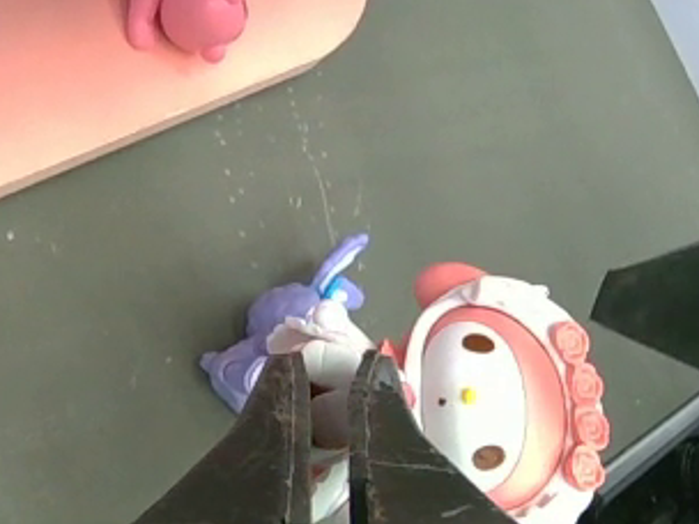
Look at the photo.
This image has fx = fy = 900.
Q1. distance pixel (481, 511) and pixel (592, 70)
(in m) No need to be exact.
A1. ~0.57 m

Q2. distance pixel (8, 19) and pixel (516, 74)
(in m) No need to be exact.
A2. ~0.33 m

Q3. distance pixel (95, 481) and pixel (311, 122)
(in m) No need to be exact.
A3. ~0.20 m

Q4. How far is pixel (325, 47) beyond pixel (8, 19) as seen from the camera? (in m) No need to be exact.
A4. ~0.10 m

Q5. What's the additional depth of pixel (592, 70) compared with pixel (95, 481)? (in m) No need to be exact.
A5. ~0.30 m

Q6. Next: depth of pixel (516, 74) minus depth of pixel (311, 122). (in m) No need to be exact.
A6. ~0.12 m

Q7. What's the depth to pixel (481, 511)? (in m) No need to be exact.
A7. ~0.08 m

